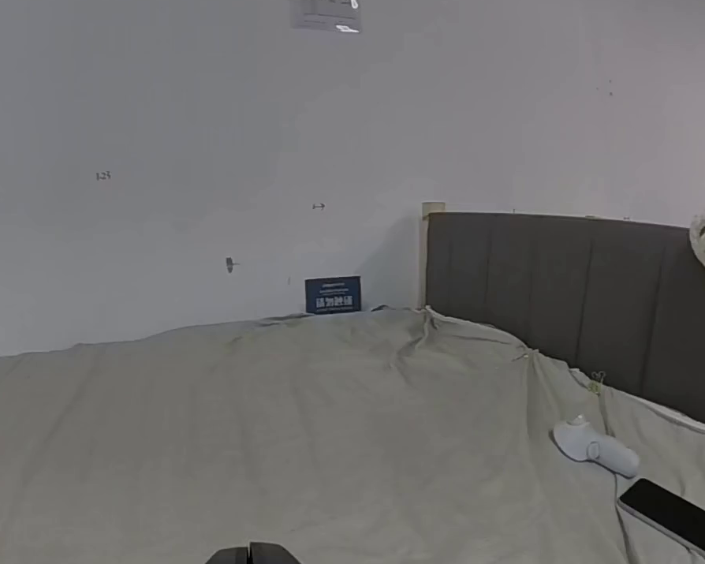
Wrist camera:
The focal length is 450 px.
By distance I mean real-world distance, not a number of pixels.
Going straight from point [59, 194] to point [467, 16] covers 145.1 centimeters.
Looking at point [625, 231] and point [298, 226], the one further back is point [298, 226].
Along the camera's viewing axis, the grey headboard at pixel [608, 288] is 71.5 centimeters out.
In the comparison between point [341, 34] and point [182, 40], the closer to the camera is point [182, 40].
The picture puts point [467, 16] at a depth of 143.1 centimeters.
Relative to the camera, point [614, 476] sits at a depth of 48.3 centimeters.
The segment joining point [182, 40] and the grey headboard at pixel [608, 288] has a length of 120.3 centimeters.
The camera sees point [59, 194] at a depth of 104.1 centimeters.
